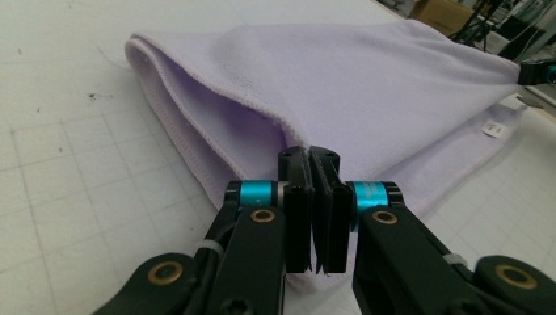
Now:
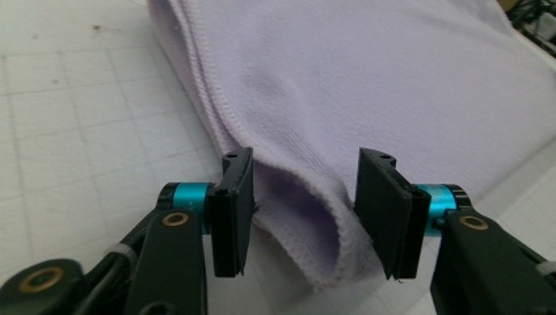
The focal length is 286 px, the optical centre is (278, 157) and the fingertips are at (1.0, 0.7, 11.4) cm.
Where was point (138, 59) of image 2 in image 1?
[131, 121]
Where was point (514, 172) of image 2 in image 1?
[464, 188]
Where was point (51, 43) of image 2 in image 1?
[53, 115]
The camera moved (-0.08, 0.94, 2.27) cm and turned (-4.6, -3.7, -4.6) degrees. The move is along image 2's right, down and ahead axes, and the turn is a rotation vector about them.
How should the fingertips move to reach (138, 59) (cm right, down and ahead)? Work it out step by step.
Same point in image 1: (131, 121)
Lens distortion: small
Corrected for the turn = (131, 121) rotated by (4.6, 3.7, 4.6) degrees = (156, 88)
Disparity in y = 88 − 59 = 29 px
Pixels from centre = 88 − 157 = -69 px
Depth = (focal length × move down − pixels from centre × move ahead) / disparity = (286 × 0.94 − (-69) × 2.27) / 29 = (268.84 − (-156.63)) / 29 = 425.47 / 29 = 14.7 cm
Right of the camera = (x − centre x) × depth / focal length = (138 − 278) × 14.7 / 286 = -7.2 cm
Down from the camera = (y − centre y) × depth / focal length = (59 − 157) × 14.7 / 286 = -5.0 cm
Offset = (right, down, depth) − fingertips = (-7.2, -5.0, 14.7) − (1.0, 0.7, 11.4) = (-8.2, -5.7, 3.3) cm
If I closed now, would that point be between the fingertips? no
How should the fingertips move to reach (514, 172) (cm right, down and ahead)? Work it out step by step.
Same point in image 1: (464, 188)
Lens distortion: small
Corrected for the turn = (464, 188) rotated by (4.6, 3.7, 4.6) degrees = (488, 182)
Disparity in x = 488 − 514 = -26 px
Pixels from centre = 488 − 278 = 210 px
Depth = (focal length × move right − pixels from centre × move ahead) / disparity = (286 × (-0.08) − 210 × 2.27) / (-26) = (-22.88 − 476.7) / (-26) = -499.58 / (-26) = 19.2 cm
Right of the camera ≈ 16.1 cm
Down from the camera ≈ 1.0 cm
Offset = (right, down, depth) − fingertips = (16.1, 1.0, 19.2) − (1.0, 0.7, 11.4) = (15.1, 0.3, 7.8) cm
If I closed now, would that point be between the fingertips? no
